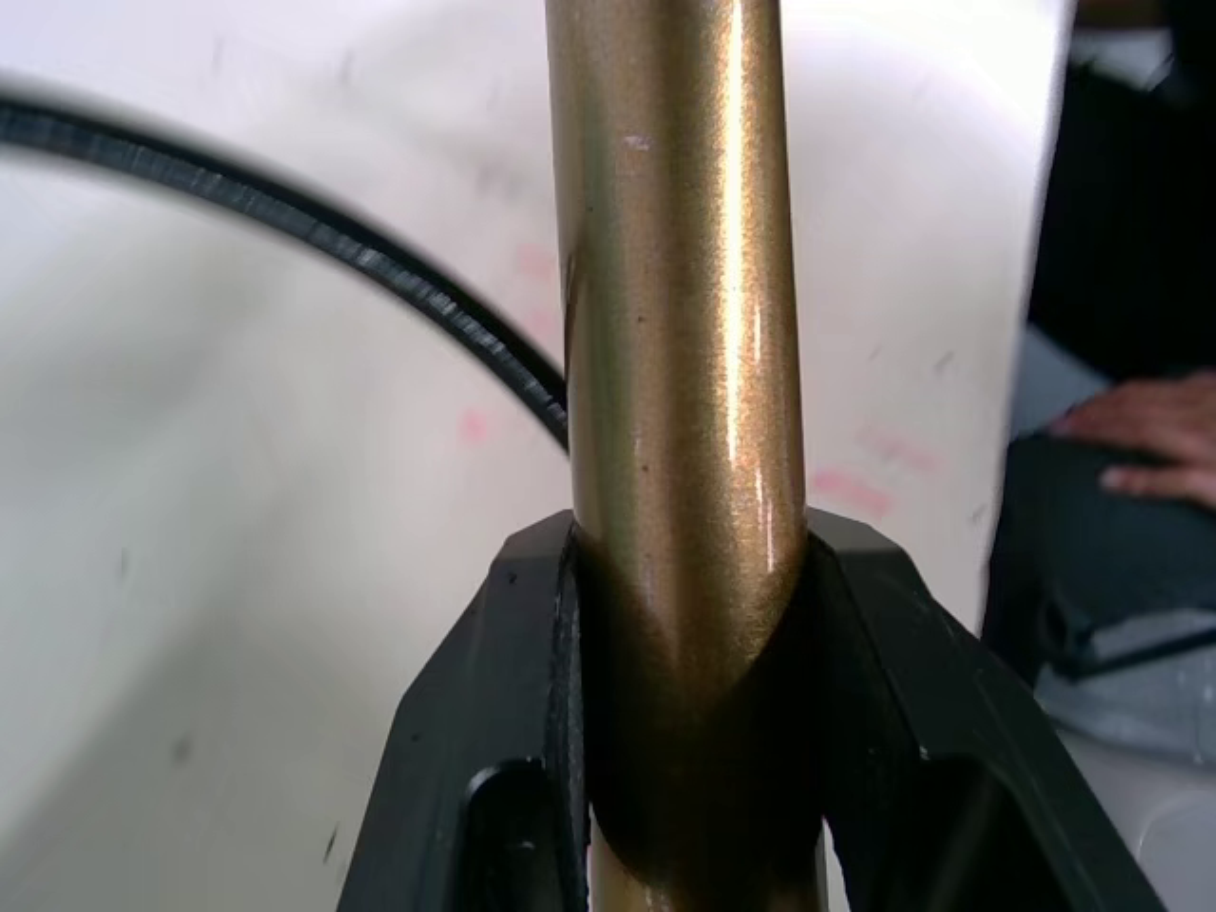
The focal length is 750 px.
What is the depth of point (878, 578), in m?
0.072
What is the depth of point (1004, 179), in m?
0.281
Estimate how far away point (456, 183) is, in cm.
20.6
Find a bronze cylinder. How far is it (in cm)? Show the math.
Location: (665, 86)
Opposite edges: (572, 459), (800, 447)
Size in pixels = √((800 - 572)² + (459 - 447)²) = 228 px
Actual size ≈ 2.5 cm
Distance = focal length × actual size / size in pixels = 750 × 2.5 / 228 = 8.2 cm
